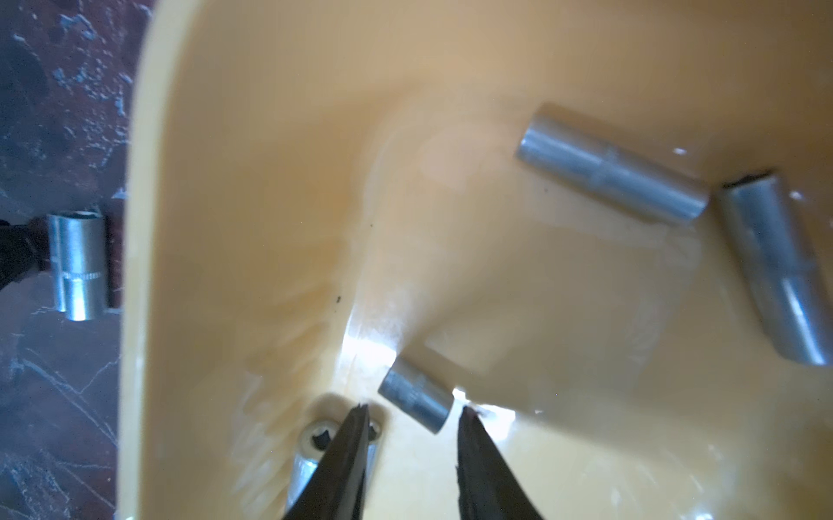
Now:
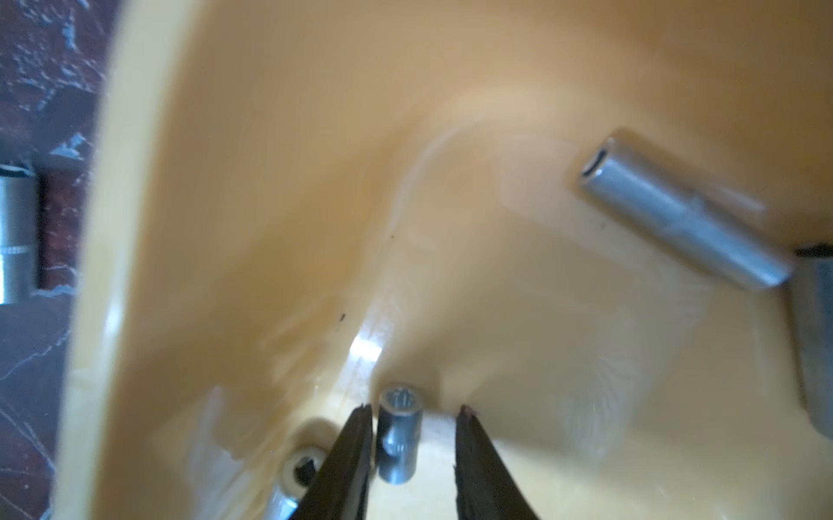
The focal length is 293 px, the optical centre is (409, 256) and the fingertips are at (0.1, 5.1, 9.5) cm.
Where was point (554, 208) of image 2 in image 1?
[505, 182]
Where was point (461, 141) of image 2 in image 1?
[417, 137]
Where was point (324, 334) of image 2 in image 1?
[322, 316]
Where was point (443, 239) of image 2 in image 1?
[414, 222]
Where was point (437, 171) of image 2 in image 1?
[401, 165]
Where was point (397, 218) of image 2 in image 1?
[371, 208]
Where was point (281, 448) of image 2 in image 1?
[299, 422]
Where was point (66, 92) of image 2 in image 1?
[120, 149]
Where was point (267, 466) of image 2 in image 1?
[288, 439]
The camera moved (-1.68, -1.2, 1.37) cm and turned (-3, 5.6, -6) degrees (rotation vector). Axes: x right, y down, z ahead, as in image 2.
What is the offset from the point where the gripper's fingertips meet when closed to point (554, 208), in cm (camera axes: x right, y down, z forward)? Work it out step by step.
In image 1: (505, 182)
Lens distortion: small
With the camera's turn undone = (505, 182) rotated by (3, -5.6, 6) degrees = (483, 177)
Shift in x = 483 − 554 = -71 px
Pixels from centre = 483 − 409 = 74 px
Depth = (focal length × move right − pixels from centre × move ahead) / shift = (293 × (-1.68) − 74 × 1.37) / (-71) = (-492.24 − 101.38) / (-71) = -593.62 / (-71) = 8.4 cm
Right of the camera = (x − centre x) × depth / focal length = (554 − 409) × 8.4 / 293 = 4.2 cm
Down from the camera = (y − centre y) × depth / focal length = (208 − 256) × 8.4 / 293 = -1.4 cm
Offset = (right, down, depth) − fingertips = (4.2, -1.4, 8.4) − (0.1, 5.1, 9.5) = (4.1, -6.5, -1.1) cm
Between the fingers? no
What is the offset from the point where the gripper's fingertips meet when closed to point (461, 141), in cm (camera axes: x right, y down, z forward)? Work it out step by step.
In image 1: (417, 137)
Lens distortion: small
With the camera's turn undone = (417, 137) rotated by (3, -5.6, 6) degrees = (402, 119)
Shift in x = 402 − 461 = -59 px
Pixels from centre = 402 − 409 = -7 px
Depth = (focal length × move right − pixels from centre × move ahead) / shift = (293 × (-1.68) − (-7) × 1.37) / (-59) = (-492.24 − (-9.59)) / (-59) = -482.65 / (-59) = 8.2 cm
Right of the camera ≈ 1.5 cm
Down from the camera ≈ -3.0 cm
Offset = (right, down, depth) − fingertips = (1.5, -3.0, 8.2) − (0.1, 5.1, 9.5) = (1.4, -8.1, -1.3) cm
Between the fingers? no
